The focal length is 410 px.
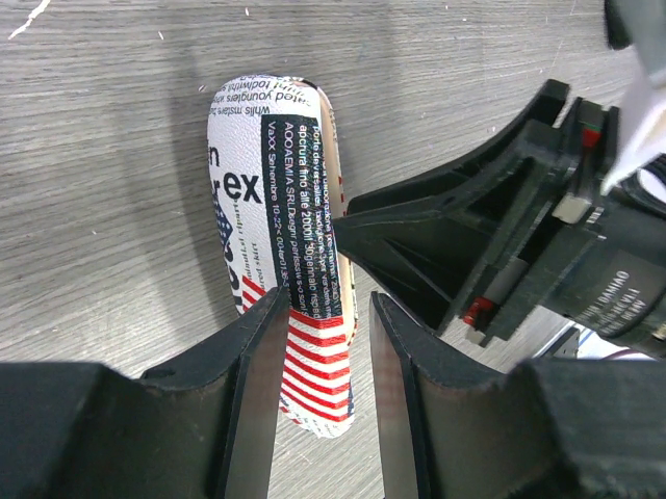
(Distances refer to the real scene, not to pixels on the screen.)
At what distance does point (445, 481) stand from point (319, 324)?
3.63 inches

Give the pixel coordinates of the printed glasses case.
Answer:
[265,177]

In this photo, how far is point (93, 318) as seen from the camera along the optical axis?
17.4cm

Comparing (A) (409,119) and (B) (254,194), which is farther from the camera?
(A) (409,119)

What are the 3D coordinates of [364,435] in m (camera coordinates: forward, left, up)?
(0.318, -0.025, -0.145)

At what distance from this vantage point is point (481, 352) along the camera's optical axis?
1.363 ft

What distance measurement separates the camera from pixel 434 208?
165 mm

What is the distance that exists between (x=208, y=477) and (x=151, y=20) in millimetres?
171

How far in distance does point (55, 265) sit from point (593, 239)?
0.20 meters

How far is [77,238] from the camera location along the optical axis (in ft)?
0.54

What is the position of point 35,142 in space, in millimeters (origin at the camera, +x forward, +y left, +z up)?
(148, 109, 40)

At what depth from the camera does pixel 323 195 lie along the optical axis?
136 millimetres

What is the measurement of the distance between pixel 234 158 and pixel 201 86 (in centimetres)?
6.4

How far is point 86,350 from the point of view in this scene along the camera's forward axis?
17.5cm

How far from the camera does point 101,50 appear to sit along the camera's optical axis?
0.506 ft

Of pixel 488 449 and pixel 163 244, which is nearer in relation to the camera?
pixel 488 449

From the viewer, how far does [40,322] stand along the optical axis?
6.36 inches

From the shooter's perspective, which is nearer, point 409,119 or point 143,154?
point 143,154
